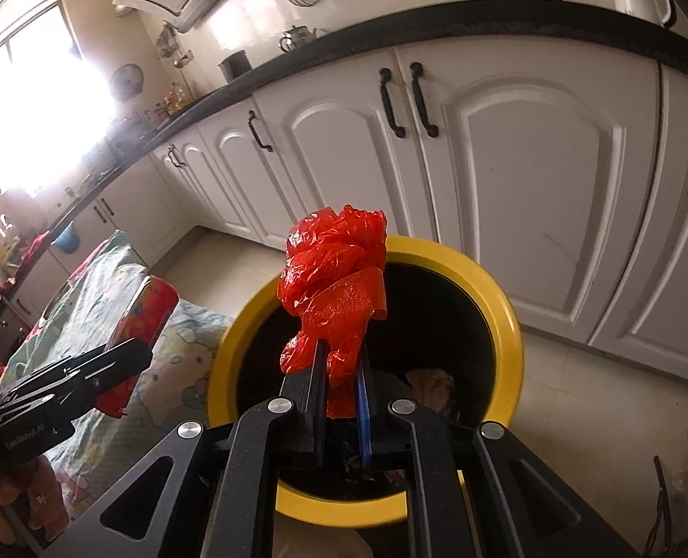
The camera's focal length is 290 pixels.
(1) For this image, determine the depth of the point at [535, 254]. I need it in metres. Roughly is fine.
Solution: 0.45 meters
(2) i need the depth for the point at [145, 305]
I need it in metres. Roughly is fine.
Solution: 0.14 meters
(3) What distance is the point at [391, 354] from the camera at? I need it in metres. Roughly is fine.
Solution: 0.40 meters
